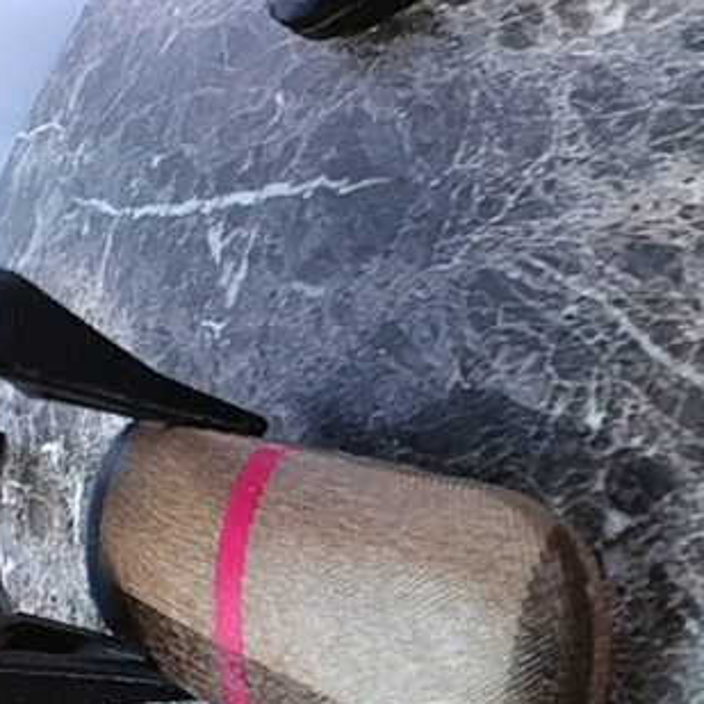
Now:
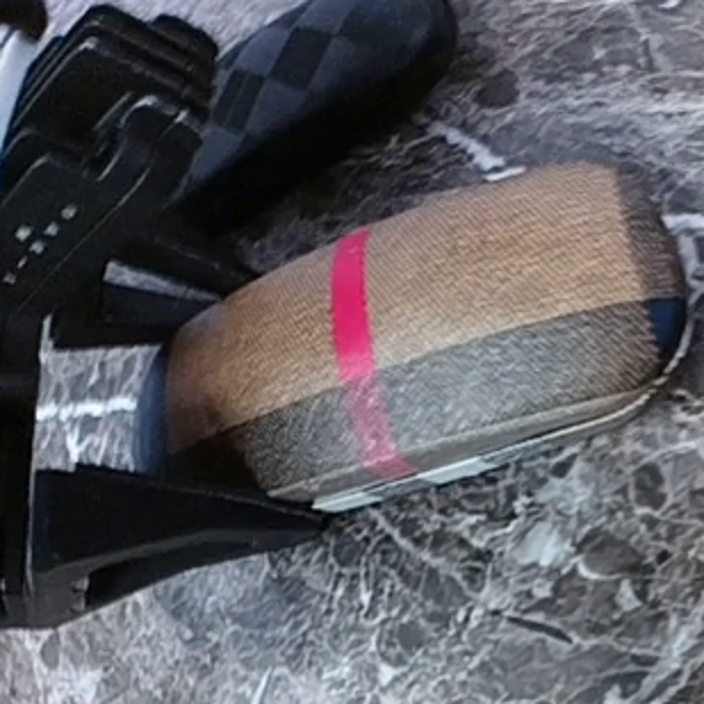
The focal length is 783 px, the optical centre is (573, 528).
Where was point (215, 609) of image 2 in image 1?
[380, 426]
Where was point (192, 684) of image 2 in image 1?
hidden
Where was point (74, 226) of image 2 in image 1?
moved
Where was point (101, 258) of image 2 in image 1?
moved
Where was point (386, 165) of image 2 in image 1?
out of view
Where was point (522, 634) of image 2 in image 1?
out of view
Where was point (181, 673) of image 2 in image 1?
hidden
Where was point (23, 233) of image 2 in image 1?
moved
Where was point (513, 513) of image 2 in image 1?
out of view
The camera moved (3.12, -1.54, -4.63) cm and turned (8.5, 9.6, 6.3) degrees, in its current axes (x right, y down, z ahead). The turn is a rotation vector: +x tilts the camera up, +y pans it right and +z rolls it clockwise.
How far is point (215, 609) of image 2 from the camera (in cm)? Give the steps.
In image 1: (380, 426)
Lens distortion: too large to triangulate
Depth by eye ≈ 21.9 cm
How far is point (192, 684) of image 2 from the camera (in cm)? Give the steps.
In image 1: hidden, so can't triangulate
Depth by eye ≈ 21.7 cm
